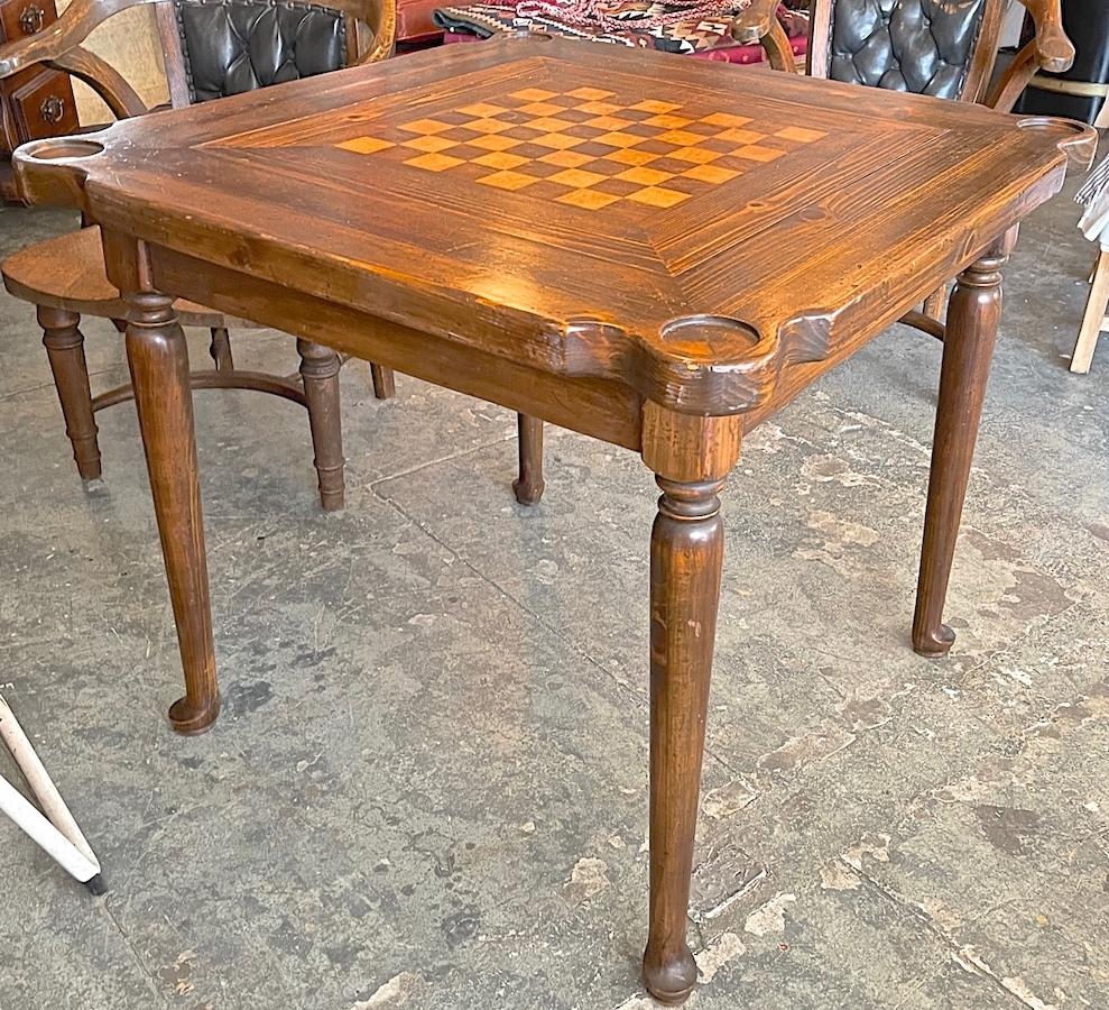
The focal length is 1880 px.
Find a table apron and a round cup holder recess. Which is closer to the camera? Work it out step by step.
Table apron: at (408, 348), depth ≈ 217.3 cm
Round cup holder recess: at (711, 332), depth ≈ 193.9 cm
Comparison: 193.9 < 217.3
Closer to the camera: round cup holder recess
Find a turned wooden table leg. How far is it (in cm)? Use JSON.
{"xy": [678, 668], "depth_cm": 211.1}
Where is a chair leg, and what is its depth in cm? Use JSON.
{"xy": [72, 384], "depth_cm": 336.4}
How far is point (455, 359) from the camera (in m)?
2.128
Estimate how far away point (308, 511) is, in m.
3.395
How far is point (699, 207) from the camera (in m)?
2.280
